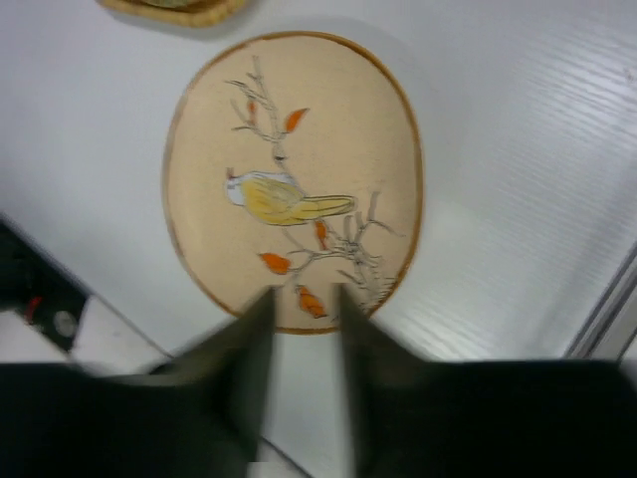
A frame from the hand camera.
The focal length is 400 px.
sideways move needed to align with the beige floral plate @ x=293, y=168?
left by 1.3 cm
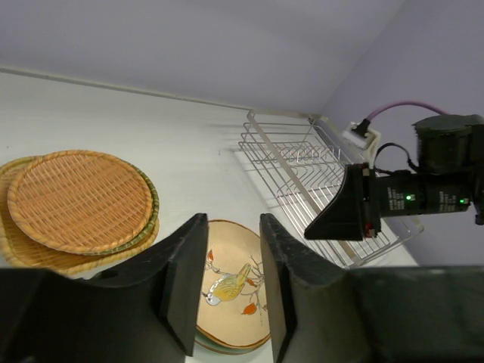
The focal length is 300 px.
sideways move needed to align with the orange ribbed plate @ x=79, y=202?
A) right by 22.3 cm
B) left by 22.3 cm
B
